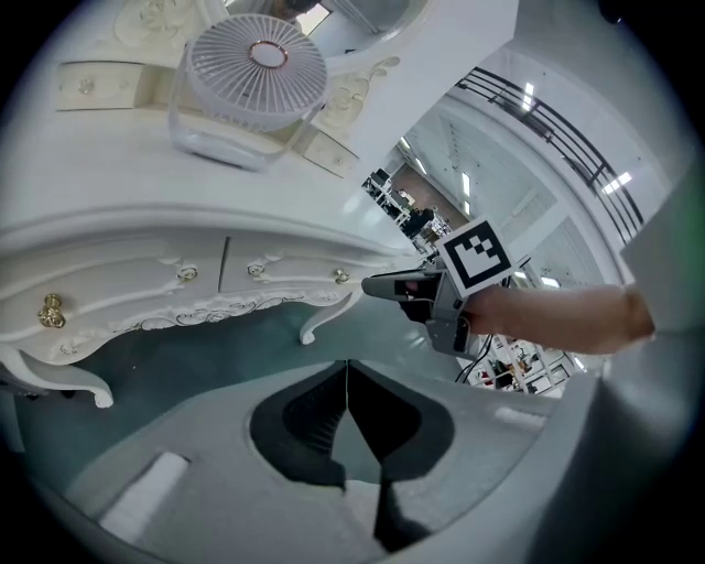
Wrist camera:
Say how far pixel column 262, row 269 is from pixel column 236, row 165.
(A) 14 cm
(B) 7 cm
Answer: A
How far back from the lens is pixel column 231, row 368?
(A) 60 cm
(B) 31 cm
Answer: A
pixel column 422, row 361 or pixel column 314, row 214 nearer to camera
(A) pixel column 314, row 214
(B) pixel column 422, row 361
Answer: A
Estimate depth: pixel column 277, row 350.
(A) 79 cm
(B) 156 cm
Answer: A
How far off is pixel column 491, row 226 from whoever took this picture?
(A) 8 cm
(B) 13 cm
(C) 4 cm
Answer: B
Identify the one closer to the camera: pixel column 236, row 165 or pixel column 262, row 269.
(A) pixel column 236, row 165
(B) pixel column 262, row 269
Answer: A
what's the real distance pixel column 231, row 368 to pixel column 491, row 226
(A) 93 cm
(B) 187 cm
Answer: A
